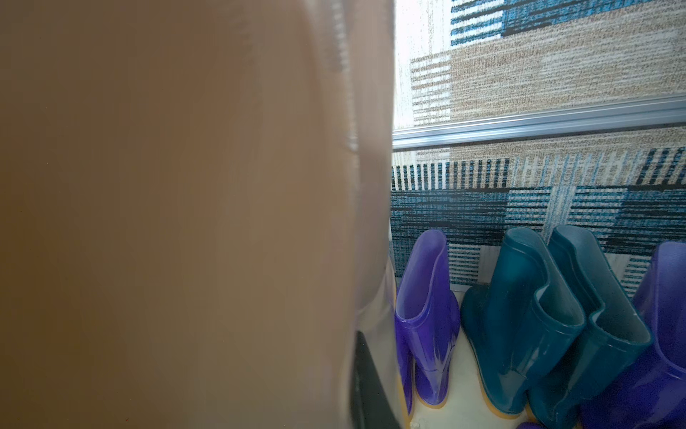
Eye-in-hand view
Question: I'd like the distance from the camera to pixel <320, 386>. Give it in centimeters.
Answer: 6.8

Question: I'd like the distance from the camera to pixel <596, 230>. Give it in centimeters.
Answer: 47.0

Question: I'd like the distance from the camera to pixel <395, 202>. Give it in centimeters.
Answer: 60.3

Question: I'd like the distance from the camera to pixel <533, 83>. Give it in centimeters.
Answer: 38.8

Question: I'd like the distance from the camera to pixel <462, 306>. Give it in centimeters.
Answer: 54.8

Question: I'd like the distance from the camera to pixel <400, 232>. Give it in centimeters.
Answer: 64.5

